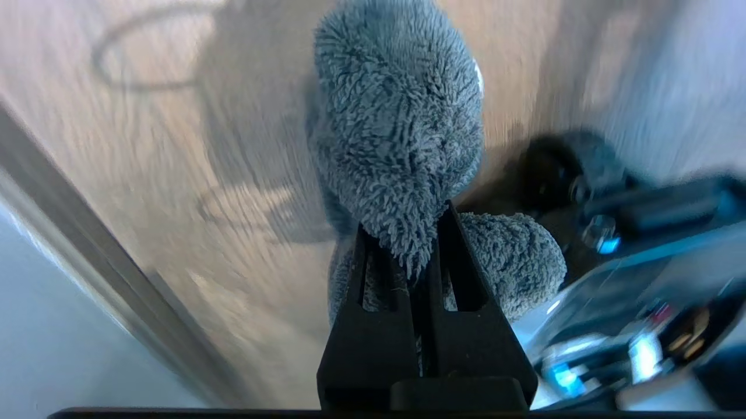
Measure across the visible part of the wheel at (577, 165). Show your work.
Physical size ~ 12.0 cm
Endpoints: (522, 179), (615, 156)
Size in the image = sqrt((615 - 522)**2 + (179 - 156)**2) = 96 px
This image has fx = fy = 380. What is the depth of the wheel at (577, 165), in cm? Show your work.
Distance from the camera = focal length * physical size / size in the image = 380 * 12.0 / 96 = 47.5 cm
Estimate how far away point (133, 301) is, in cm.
49.1
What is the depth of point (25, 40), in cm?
33.5
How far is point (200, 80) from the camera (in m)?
0.391
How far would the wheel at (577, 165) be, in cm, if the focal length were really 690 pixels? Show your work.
Distance from the camera = focal length * physical size / size in the image = 690 * 12.0 / 96 = 86.2 cm
